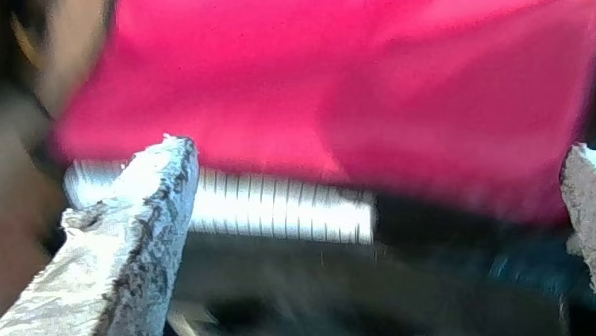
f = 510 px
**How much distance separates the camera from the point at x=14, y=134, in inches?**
The z-distance from the camera to the point at x=14, y=134 is 17.3 in.

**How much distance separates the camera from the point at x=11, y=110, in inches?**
The z-distance from the camera to the point at x=11, y=110 is 17.3 in.

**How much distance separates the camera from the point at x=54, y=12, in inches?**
The z-distance from the camera to the point at x=54, y=12 is 15.3 in.

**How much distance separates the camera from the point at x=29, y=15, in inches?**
The z-distance from the camera to the point at x=29, y=15 is 15.3 in.

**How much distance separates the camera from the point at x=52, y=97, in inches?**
The z-distance from the camera to the point at x=52, y=97 is 17.2 in.

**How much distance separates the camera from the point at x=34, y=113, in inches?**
The z-distance from the camera to the point at x=34, y=113 is 17.6 in.

